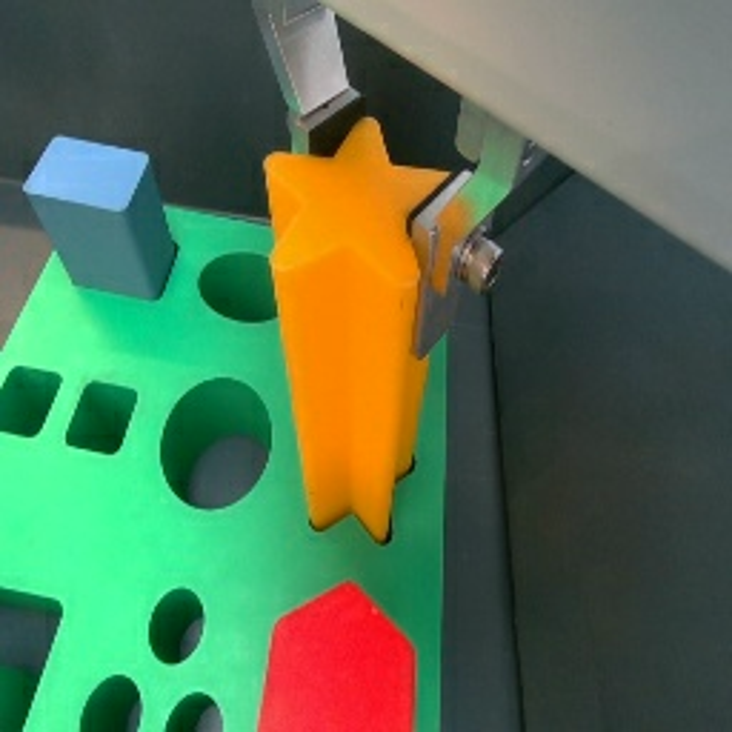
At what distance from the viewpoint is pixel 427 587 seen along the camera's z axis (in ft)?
0.65

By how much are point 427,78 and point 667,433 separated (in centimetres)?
21.0

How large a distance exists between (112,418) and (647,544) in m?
0.27

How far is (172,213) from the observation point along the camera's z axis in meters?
0.28

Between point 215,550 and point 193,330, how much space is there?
0.09 m

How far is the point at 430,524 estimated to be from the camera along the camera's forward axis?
20.9 cm

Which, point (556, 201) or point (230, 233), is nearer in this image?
point (230, 233)

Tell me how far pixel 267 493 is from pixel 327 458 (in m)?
0.05

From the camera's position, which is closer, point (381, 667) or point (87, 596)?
point (381, 667)

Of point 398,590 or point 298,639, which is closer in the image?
point 298,639

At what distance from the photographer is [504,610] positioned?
0.794 feet

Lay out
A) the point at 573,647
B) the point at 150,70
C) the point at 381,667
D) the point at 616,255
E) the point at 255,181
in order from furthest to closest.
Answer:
the point at 255,181 → the point at 150,70 → the point at 616,255 → the point at 573,647 → the point at 381,667

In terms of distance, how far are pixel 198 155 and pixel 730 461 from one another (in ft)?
1.14

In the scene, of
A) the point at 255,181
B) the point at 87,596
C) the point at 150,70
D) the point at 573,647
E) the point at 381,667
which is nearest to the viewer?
the point at 381,667

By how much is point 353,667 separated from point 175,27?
299mm

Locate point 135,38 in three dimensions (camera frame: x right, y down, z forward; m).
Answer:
(-0.145, -0.161, 0.289)

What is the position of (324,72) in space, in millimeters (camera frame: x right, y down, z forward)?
(-10, -67, 136)

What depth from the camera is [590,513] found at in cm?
22.7

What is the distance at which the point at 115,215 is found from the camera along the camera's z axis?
8.28 inches

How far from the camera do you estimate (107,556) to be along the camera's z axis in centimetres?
19.1

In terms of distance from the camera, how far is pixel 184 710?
0.578 feet

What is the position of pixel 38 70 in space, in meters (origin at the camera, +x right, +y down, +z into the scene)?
(-0.218, -0.152, 0.302)

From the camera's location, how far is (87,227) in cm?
21.8
